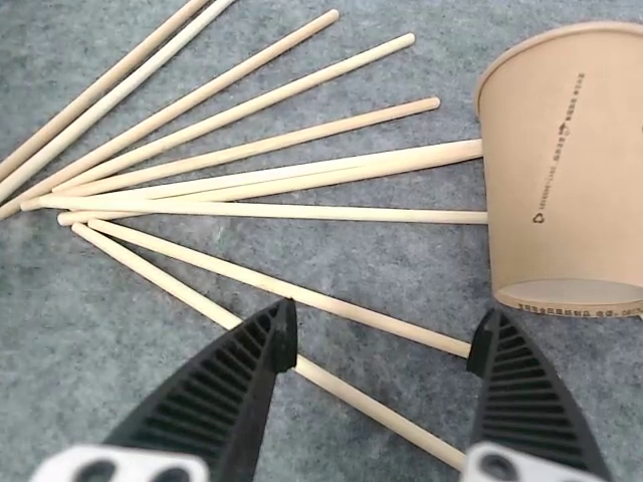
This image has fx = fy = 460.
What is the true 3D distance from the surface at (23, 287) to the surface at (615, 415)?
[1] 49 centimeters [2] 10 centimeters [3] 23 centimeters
[3] 23 centimeters
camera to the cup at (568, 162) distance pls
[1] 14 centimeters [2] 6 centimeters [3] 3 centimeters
[1] 14 centimeters
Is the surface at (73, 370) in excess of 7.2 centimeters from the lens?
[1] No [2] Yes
[2] Yes
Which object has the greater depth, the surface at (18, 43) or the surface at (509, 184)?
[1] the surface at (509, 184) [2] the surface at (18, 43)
[2] the surface at (18, 43)
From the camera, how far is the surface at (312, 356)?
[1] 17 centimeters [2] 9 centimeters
[1] 17 centimeters
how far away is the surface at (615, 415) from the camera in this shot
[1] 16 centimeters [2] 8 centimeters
[1] 16 centimeters
